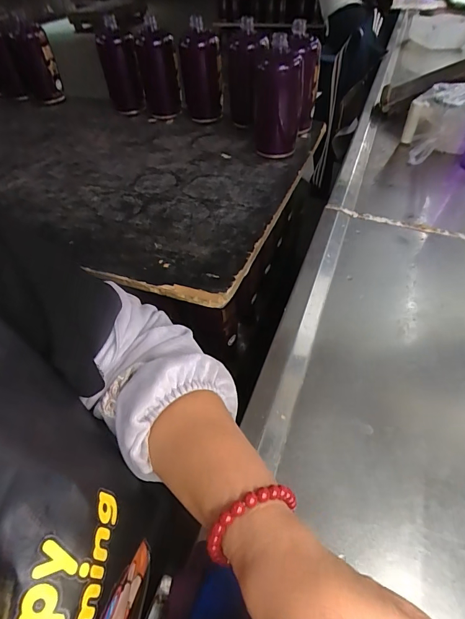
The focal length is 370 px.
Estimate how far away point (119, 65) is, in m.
0.853
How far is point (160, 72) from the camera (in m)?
0.822
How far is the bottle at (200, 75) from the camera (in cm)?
83.1
